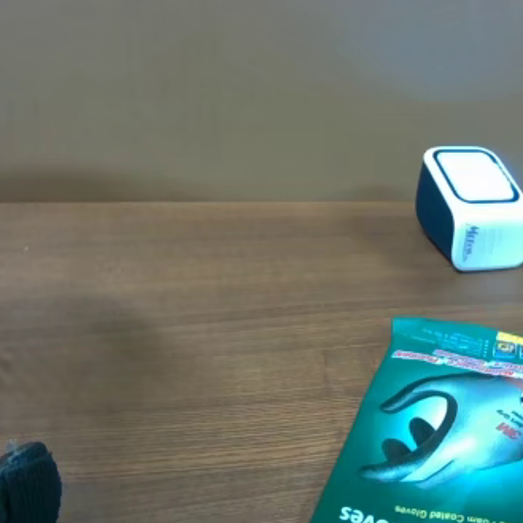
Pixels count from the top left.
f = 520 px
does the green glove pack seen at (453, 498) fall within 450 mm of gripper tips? Yes.
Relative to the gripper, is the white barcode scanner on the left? No.
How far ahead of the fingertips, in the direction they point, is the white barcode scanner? 392 mm more.
